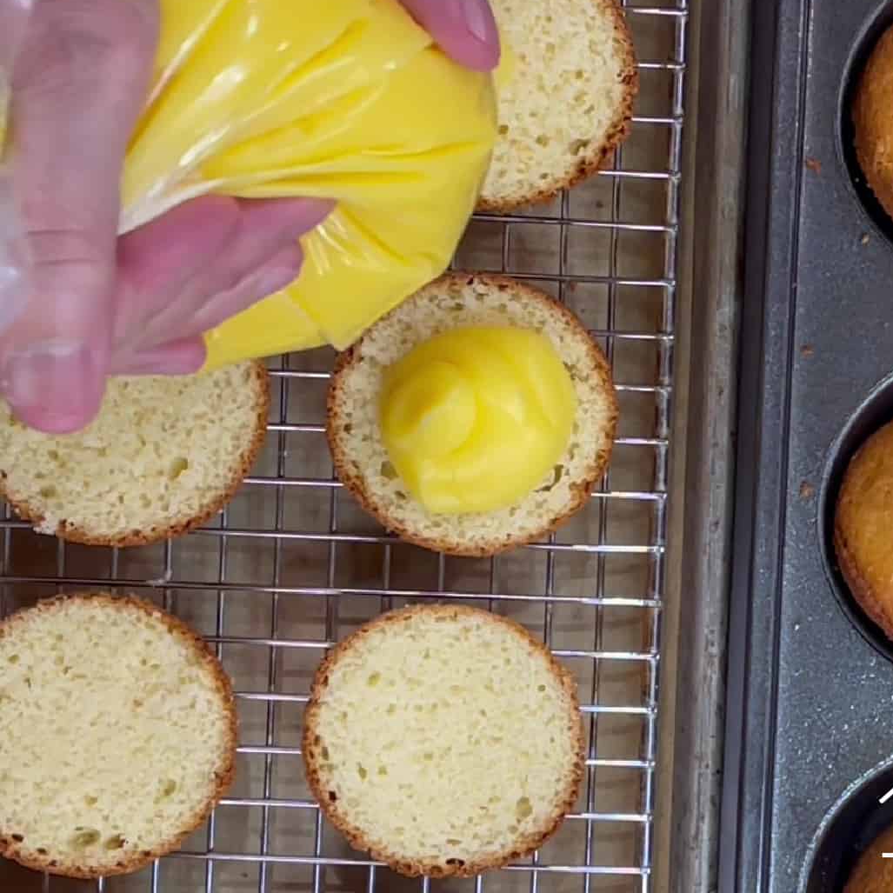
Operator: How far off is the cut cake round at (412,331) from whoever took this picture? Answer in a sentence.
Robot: I'd say 0.466m.
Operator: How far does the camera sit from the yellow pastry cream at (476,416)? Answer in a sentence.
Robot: It's roughly 0.433m from the lens.
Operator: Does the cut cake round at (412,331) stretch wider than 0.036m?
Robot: Yes
